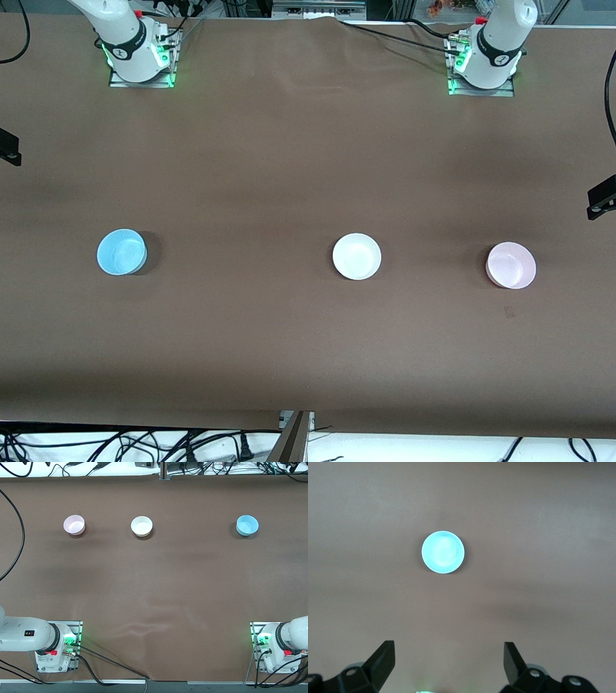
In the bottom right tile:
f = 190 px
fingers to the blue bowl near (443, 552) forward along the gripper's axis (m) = 0.415
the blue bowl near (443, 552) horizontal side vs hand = left
